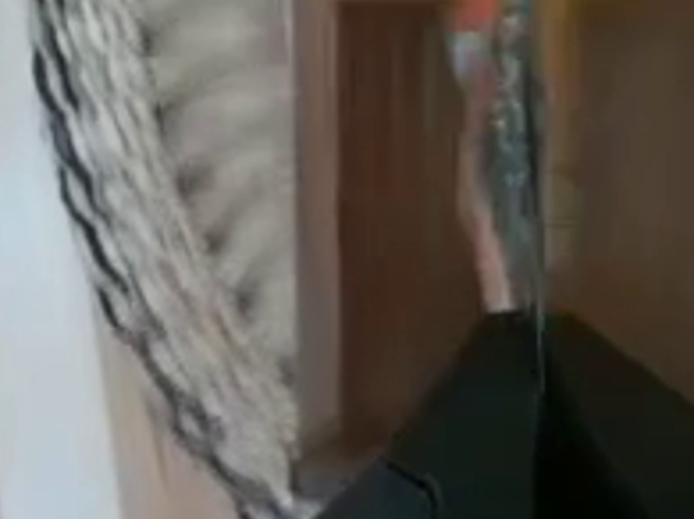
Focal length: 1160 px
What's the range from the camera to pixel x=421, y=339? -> around 21.7 cm
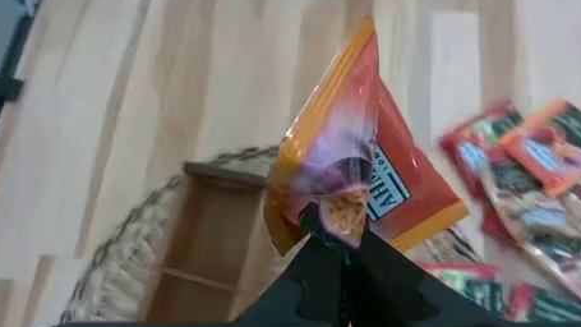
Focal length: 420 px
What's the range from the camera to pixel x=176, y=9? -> around 46.4 cm
